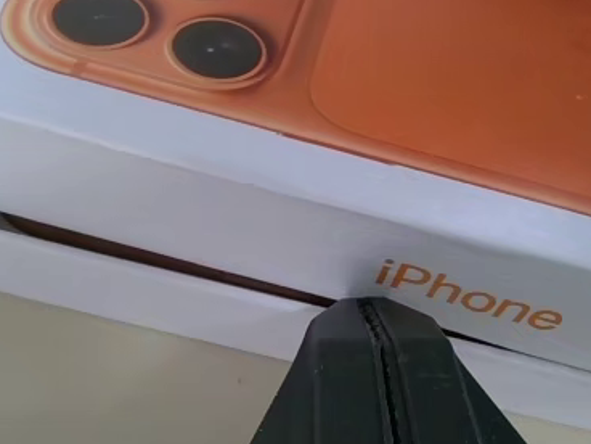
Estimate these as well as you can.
The point at (448, 87) — depth? A rough figure will do. Answer in a sentence.
Answer:
The camera sees the point at (448, 87) at a depth of 10 cm.
Work out how far the point at (366, 419) is from the camera's viewpoint. A rough figure will do. Answer in a sentence.
Answer:
Looking through the camera, the point at (366, 419) is about 6 cm away.
Give the depth of the point at (299, 316) relative to the camera. A rough figure will do. Answer in a sentence.
Answer:
The point at (299, 316) sits 10 cm from the camera.
What distance is there between the point at (277, 182) and the point at (81, 420)? A rough figure will do. Answer in a sentence.
Answer:
The vector from the point at (277, 182) to the point at (81, 420) has a length of 5 cm.
Estimate how far the point at (408, 132) lies from the point at (366, 419) in the physical scene. A rough figure will do. Answer in a sentence.
Answer:
A string stretched from the point at (366, 419) to the point at (408, 132) would measure 4 cm.
Tell me the distance from the viewpoint to the point at (277, 182). A rough figure will do. Answer in a sentence.
Answer:
Relative to the camera, the point at (277, 182) sits at a depth of 8 cm.
